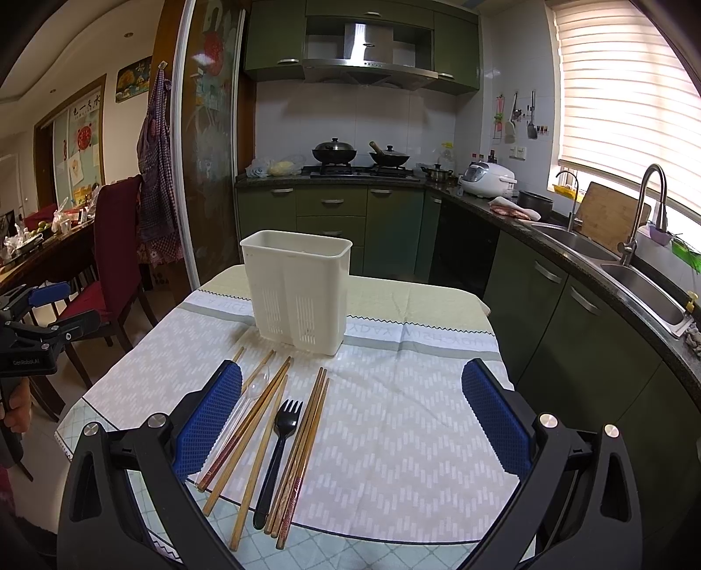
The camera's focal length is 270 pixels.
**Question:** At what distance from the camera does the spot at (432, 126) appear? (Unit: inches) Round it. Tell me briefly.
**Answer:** From where the picture was taken, the spot at (432, 126) is about 78 in away.

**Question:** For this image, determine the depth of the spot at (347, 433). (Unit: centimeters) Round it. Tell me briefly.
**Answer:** Along the camera's viewing axis, the spot at (347, 433) is 27 cm out.

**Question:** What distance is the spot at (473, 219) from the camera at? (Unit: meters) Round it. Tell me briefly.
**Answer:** The spot at (473, 219) has a depth from the camera of 1.15 m.

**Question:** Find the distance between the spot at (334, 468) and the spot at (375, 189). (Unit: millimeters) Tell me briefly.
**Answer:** Measured point to point, the spot at (334, 468) and the spot at (375, 189) are 1704 mm apart.

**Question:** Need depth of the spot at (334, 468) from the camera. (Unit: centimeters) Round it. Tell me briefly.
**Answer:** The range from the camera to the spot at (334, 468) is 23 cm.

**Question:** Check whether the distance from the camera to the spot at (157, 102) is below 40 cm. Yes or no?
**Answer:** No.

